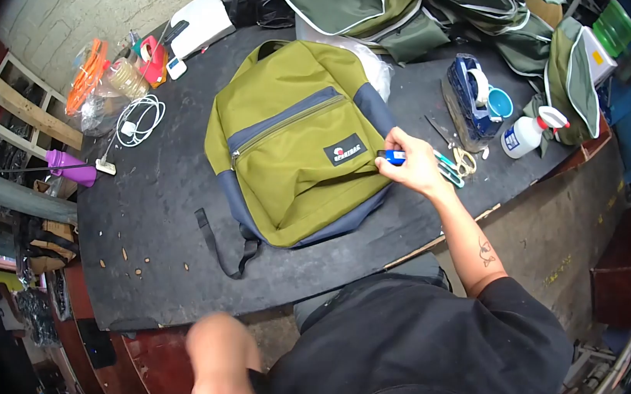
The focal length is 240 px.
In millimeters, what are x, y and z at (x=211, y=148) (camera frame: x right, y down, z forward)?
(-225, -101, 471)

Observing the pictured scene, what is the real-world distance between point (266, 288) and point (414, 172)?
14.02 inches

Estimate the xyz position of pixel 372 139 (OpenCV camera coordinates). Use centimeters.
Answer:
(9.7, -9.8, 39.1)

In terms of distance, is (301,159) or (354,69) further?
(354,69)

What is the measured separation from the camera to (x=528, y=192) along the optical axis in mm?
1143

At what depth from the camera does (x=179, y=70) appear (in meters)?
0.605

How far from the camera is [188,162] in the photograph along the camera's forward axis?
539 millimetres

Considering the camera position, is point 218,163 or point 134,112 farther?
point 134,112

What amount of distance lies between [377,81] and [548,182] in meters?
1.774

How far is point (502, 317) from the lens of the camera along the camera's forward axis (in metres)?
0.156

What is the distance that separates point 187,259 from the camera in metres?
0.488

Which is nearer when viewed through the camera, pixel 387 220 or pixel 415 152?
pixel 415 152

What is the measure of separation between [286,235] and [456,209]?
29.2 centimetres

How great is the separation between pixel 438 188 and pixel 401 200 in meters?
0.135

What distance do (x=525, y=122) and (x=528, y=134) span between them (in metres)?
0.027

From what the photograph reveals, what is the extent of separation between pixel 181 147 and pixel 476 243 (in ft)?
2.258

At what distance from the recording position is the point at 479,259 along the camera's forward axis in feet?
0.991

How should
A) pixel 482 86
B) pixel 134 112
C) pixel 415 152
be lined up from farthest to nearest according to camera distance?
pixel 134 112
pixel 482 86
pixel 415 152

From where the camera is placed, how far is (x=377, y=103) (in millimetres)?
423

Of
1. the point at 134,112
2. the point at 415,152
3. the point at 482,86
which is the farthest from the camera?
the point at 134,112

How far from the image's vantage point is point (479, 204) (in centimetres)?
43.0

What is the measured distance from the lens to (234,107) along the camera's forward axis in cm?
44.5

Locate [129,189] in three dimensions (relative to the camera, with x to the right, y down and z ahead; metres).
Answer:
(-0.554, -0.013, 0.548)
